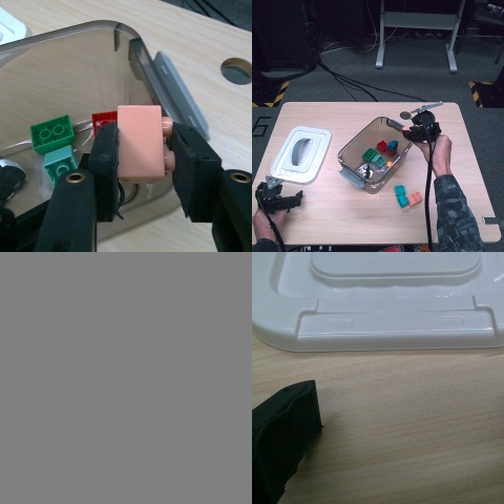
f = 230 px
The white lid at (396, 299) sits 12.1 centimetres from the camera.
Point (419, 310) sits 11.5 centimetres from the camera.
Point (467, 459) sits 9.0 centimetres from the camera.
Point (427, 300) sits 11.8 centimetres from the camera.
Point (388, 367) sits 11.3 centimetres from the camera.
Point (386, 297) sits 12.5 centimetres from the camera.
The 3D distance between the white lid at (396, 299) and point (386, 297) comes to 0.7 centimetres.
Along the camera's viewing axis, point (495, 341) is 10.6 centimetres out.
